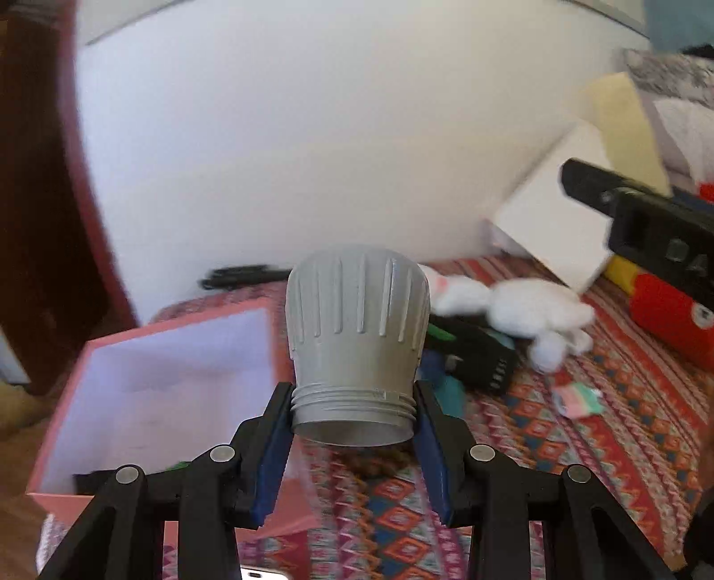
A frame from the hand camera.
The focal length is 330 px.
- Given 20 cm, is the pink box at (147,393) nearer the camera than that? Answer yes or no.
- no
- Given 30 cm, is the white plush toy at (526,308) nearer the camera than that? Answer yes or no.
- no
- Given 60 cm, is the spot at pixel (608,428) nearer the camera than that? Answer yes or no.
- yes
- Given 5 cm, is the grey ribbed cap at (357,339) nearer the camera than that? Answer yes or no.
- no
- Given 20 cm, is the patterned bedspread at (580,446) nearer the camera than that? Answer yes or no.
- no
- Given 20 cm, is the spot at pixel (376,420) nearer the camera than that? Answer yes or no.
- yes
